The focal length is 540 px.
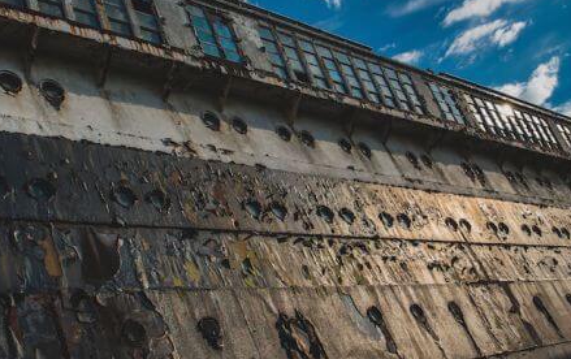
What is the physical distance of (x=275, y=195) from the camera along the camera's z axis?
979 cm

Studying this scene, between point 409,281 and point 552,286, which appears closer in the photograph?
point 409,281

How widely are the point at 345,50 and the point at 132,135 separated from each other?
22.6ft

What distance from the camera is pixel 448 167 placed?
48.2 ft

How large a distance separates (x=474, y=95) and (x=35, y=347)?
15.3m

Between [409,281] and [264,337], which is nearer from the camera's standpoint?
[264,337]

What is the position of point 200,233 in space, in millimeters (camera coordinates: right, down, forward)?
(-1221, 786, 8333)

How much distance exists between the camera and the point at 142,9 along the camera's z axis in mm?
10411

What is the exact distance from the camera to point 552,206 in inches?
679

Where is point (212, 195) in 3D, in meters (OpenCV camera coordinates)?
(-1.13, 0.24, 8.93)

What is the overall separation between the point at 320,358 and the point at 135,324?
2.68 m

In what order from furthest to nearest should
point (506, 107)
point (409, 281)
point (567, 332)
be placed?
point (506, 107) → point (567, 332) → point (409, 281)

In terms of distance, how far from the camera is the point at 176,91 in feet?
33.4

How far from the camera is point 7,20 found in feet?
26.9

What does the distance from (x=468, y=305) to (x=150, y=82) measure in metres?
7.53

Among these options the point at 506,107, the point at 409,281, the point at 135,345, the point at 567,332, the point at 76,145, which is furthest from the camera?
the point at 506,107

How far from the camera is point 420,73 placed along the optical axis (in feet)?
52.2

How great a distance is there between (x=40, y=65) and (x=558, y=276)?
13.2m

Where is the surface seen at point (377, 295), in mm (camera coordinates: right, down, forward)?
(1644, 2023, 9486)

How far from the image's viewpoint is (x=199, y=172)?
9114 millimetres

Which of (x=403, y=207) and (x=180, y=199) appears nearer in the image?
(x=180, y=199)

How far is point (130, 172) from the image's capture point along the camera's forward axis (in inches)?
327

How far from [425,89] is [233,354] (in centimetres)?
1097
